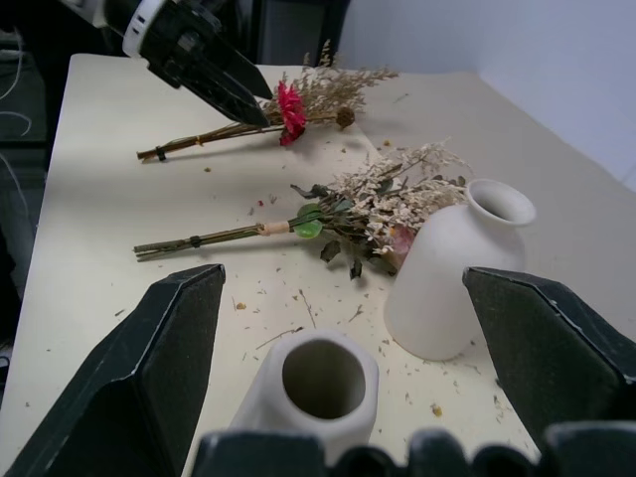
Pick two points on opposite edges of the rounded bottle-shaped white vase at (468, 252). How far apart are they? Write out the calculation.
Real size ≈ 14.7 cm
Edges: (401, 345), (515, 190)
Apparent size = sqrt((515 - 401)^2 + (345 - 190)^2) = 192 px
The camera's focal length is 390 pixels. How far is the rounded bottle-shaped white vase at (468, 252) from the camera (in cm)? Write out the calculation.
Distance = focal length * real size / apparent size = 390 * 14.7 / 192 = 29.9 cm
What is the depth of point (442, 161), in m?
0.410
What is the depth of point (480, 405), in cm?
30.0
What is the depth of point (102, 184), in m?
0.399
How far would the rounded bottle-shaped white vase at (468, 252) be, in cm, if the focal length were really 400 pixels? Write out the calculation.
Distance = focal length * real size / apparent size = 400 * 14.7 / 192 = 30.6 cm
